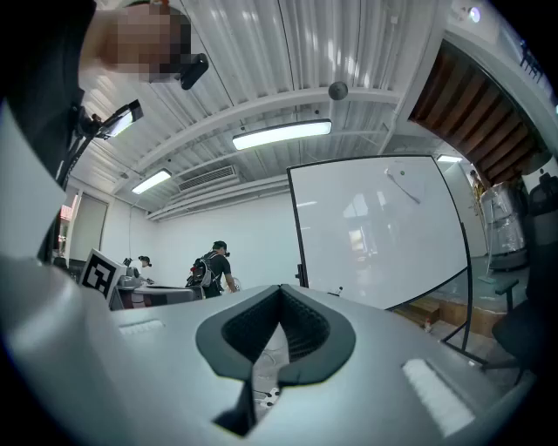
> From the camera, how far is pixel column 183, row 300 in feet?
0.5
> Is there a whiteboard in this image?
Yes.
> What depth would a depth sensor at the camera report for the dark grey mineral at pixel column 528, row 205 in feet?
No dark grey mineral visible.
